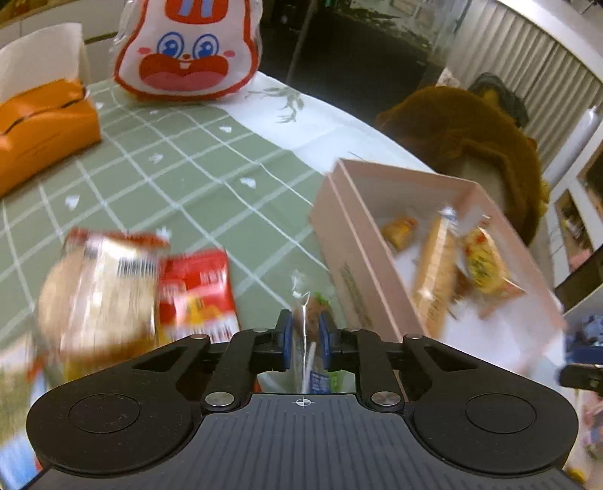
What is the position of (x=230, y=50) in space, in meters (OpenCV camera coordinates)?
(-0.095, -0.265, 0.301)

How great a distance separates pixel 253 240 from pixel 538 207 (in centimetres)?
68.0

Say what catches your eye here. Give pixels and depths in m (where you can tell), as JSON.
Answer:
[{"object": "red packet", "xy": [196, 294], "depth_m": 0.171}, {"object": "clear-wrapped snack", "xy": [307, 320]}, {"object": "rabbit-face bag", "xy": [189, 49], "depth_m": 0.271}, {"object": "round cracker pack", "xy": [102, 287], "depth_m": 0.120}, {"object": "orange tissue box", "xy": [42, 124]}]

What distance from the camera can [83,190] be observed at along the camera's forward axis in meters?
0.201

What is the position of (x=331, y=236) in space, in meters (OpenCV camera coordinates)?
(0.023, -0.009, 0.216)

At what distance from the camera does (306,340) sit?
13.5 centimetres

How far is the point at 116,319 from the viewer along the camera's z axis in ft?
0.367

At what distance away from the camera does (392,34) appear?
4.569 ft

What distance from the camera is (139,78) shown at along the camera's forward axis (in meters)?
0.269

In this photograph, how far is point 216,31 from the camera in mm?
269

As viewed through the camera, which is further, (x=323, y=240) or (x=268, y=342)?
(x=323, y=240)

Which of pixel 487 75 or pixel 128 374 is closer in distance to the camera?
pixel 128 374

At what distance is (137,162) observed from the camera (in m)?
0.240

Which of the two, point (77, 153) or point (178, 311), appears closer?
point (178, 311)

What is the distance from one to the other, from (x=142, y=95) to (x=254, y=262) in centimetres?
29.0

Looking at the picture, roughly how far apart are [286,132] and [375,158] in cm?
12.2

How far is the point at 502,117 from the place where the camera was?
0.523 meters

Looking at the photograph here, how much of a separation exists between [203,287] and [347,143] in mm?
278
